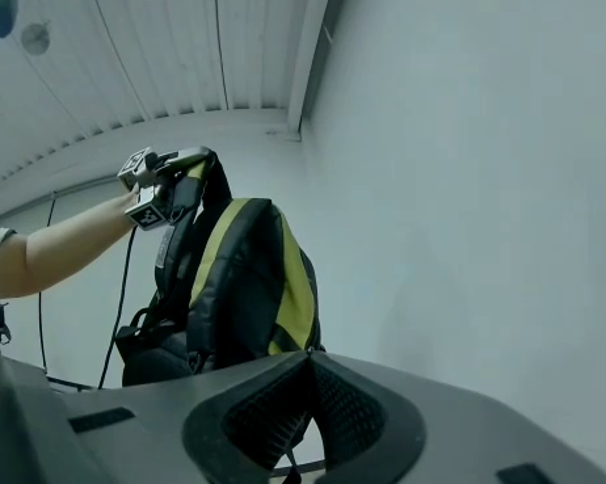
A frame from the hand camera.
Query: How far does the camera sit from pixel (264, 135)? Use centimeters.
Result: I'd estimate 148.2 centimeters.
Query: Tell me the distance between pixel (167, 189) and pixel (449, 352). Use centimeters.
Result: approx 70.7 centimeters
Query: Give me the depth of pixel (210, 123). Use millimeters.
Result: The camera is 1372 millimeters from pixel (210, 123).
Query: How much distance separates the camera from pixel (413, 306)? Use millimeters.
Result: About 503 millimeters.
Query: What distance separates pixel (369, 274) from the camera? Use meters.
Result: Roughly 0.738 meters.
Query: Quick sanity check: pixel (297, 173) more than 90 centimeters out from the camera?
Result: Yes.
